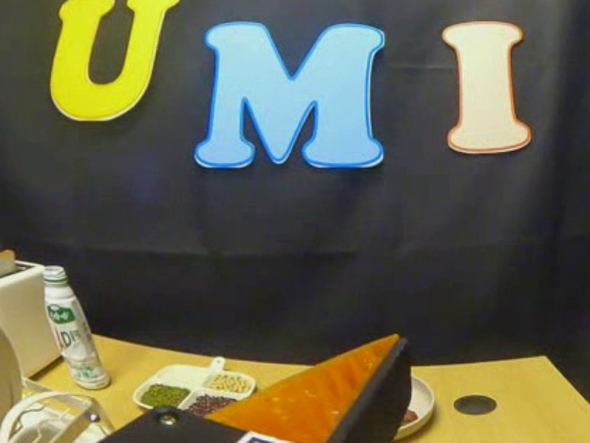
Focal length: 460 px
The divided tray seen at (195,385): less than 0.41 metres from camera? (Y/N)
N
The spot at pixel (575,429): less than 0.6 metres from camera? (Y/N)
Y
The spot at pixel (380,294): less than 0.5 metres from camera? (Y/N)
N
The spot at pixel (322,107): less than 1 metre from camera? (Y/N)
Y
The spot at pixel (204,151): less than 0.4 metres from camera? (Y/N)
N
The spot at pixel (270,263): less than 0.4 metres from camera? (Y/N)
N
